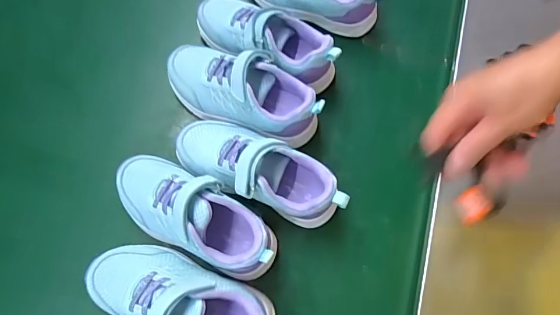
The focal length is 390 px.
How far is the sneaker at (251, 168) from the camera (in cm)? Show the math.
Edges: (182, 129), (344, 209)
Real span across the view ≈ 19.3 cm
Span in pixels = √((344 - 182)² + (209 - 129)²) = 181 px
Depth = focal length × real span / span in pixels = 390 × 19.3 / 181 = 41.6 cm
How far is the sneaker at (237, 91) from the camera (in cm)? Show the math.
Edges: (167, 62), (321, 111)
Real span across the view ≈ 18.9 cm
Span in pixels = √((321 - 167)² + (111 - 62)²) = 162 px
Depth = focal length × real span / span in pixels = 390 × 18.9 / 162 = 45.5 cm
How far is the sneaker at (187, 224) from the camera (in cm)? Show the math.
Edges: (116, 172), (277, 253)
Real span across the view ≈ 18.6 cm
Span in pixels = √((277 - 116)² + (253 - 172)²) = 180 px
Depth = focal length × real span / span in pixels = 390 × 18.6 / 180 = 40.3 cm
